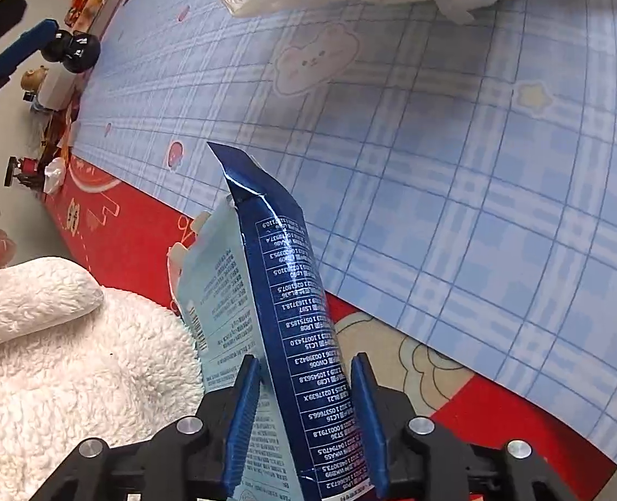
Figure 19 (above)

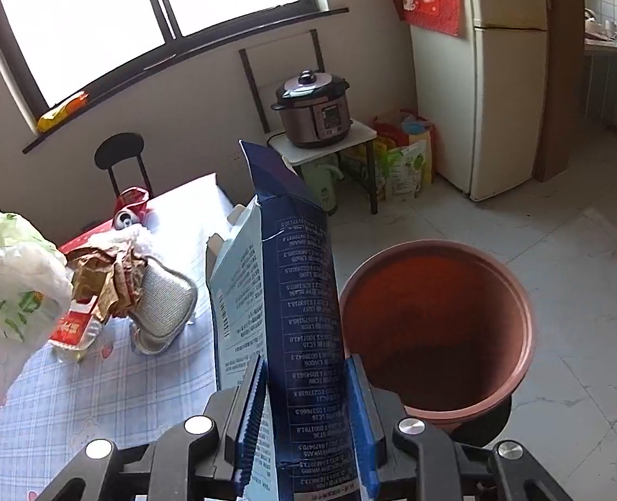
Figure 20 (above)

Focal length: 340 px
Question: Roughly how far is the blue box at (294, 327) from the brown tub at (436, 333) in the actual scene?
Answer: 49.8 centimetres

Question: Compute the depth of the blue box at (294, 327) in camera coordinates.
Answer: 11.6 centimetres

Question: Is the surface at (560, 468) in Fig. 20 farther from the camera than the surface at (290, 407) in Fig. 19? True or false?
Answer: true

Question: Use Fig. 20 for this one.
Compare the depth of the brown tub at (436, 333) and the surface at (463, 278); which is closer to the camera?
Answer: the surface at (463, 278)

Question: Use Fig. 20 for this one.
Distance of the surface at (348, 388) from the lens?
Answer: 10.5 centimetres

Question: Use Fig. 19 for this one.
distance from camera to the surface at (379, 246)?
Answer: 16.2 centimetres

